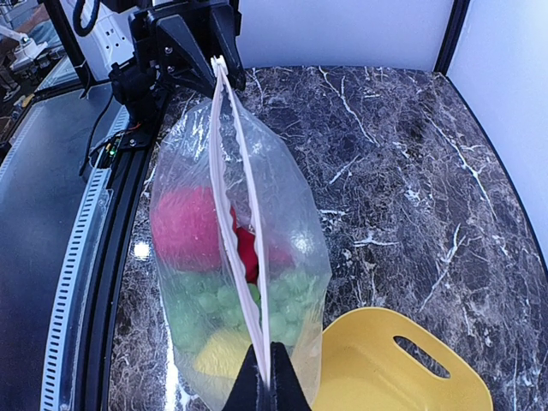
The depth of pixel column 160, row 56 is 22 centimeters.
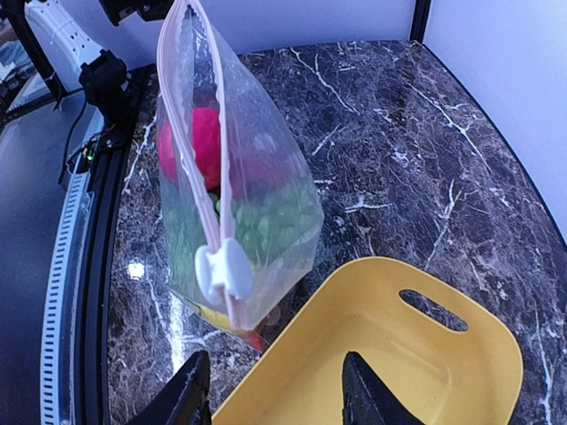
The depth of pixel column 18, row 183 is 51 centimeters.
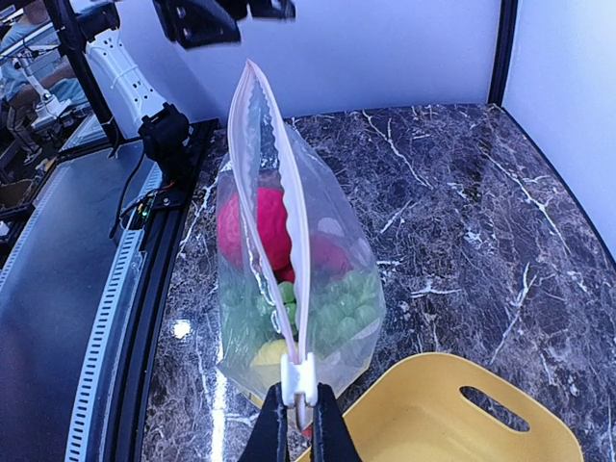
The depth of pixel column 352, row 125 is 67 centimeters.
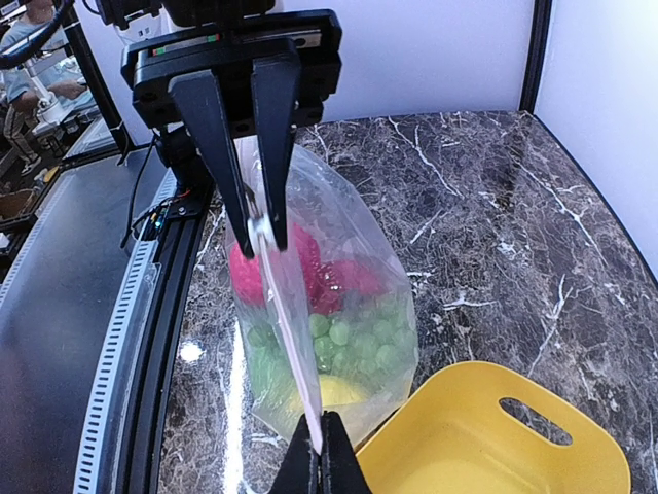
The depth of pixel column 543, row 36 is 58 centimeters.
